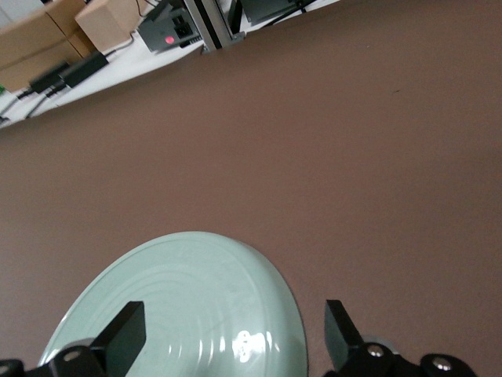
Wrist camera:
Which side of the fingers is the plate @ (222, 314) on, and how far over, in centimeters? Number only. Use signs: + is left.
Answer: 0.8
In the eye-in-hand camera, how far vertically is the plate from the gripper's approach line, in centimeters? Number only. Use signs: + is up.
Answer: -0.9
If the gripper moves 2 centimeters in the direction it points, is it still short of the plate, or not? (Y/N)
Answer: N
